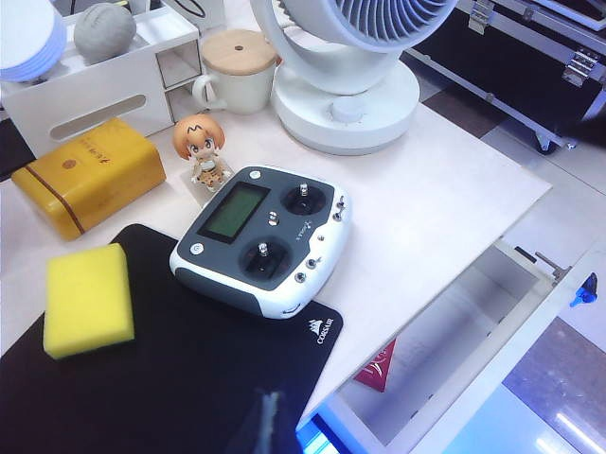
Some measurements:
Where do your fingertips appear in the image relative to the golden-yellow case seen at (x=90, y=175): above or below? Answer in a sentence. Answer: The fingertips appear below the golden-yellow case seen at (x=90, y=175) in the image.
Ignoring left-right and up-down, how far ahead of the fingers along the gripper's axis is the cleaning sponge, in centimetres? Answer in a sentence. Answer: The cleaning sponge lies ahead of the gripper tips, along the gripper axis, by 25.7 cm.
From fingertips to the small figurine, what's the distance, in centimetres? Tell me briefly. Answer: Distance from the fingertips to the small figurine: 41.9 cm.
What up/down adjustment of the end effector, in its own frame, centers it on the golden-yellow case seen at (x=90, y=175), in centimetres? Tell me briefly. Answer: Go 9.6 cm down.
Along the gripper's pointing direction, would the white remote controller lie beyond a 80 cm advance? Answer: No
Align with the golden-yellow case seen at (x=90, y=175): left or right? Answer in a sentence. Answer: Aligning the TCP with the golden-yellow case requires a shift to the left.
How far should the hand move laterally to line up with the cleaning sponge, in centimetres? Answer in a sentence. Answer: Taken left-right from the claw, the cleaning sponge is located 20.2 cm to the left.
